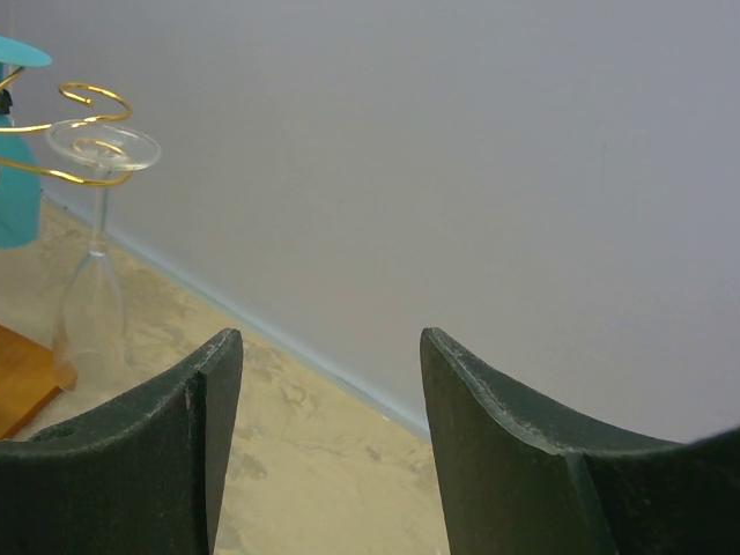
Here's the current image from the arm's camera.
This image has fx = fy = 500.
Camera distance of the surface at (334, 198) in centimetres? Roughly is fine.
63 centimetres
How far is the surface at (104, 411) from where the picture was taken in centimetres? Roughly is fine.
8 centimetres
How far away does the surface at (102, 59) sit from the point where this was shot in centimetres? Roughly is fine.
65 centimetres
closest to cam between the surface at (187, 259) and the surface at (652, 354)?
The surface at (652, 354)
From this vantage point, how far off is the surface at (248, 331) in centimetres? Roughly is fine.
73 centimetres
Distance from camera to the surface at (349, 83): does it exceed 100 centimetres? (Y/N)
N
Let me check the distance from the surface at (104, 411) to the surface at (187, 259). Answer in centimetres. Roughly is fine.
71 centimetres
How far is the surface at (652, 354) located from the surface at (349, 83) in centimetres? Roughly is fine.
46 centimetres
